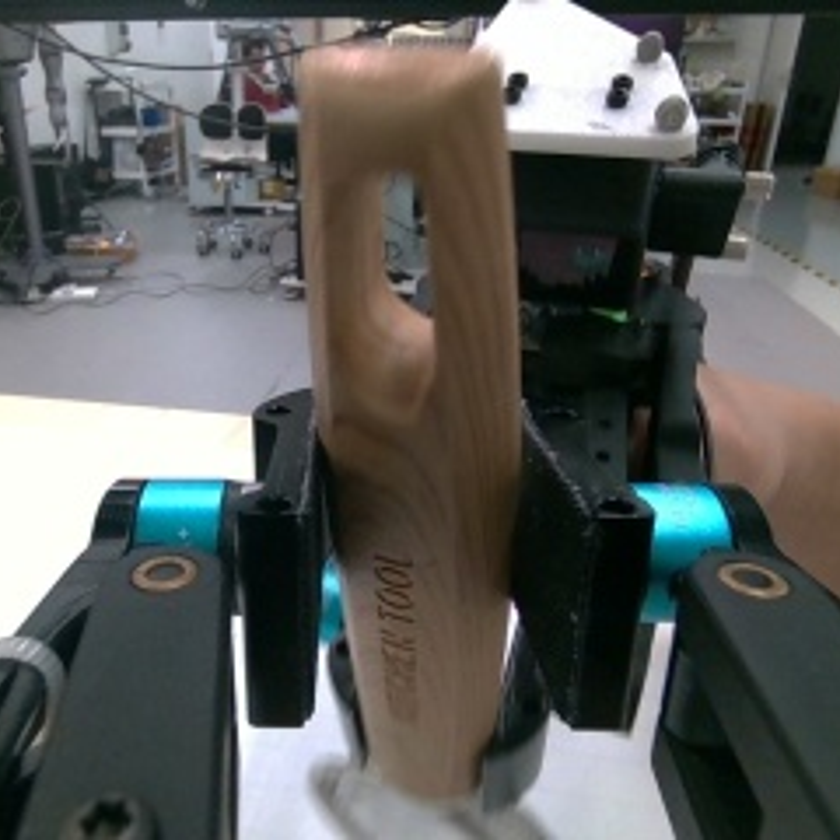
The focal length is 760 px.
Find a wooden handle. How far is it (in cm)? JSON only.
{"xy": [404, 113], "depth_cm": 7.4}
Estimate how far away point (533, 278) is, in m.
0.188
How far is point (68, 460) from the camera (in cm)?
54.1
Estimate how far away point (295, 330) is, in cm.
291.8
